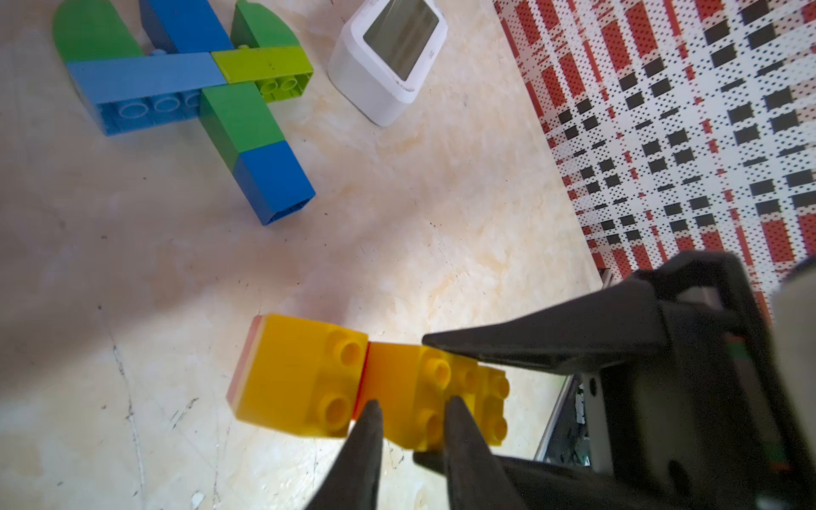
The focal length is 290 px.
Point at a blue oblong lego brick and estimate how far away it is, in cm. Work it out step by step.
Pixel: (140, 77)
Edges: (144, 56), (148, 96)
Size in pixels = sqrt((148 - 144)^2 + (96 - 56)^2) = 40 px
True size ≈ 2.0 cm
Distance = focal length * true size / size in pixels = 290 * 2.0 / 40 = 14.5 cm
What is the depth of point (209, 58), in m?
0.171
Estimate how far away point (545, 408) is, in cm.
37.3
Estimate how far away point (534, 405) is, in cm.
36.1
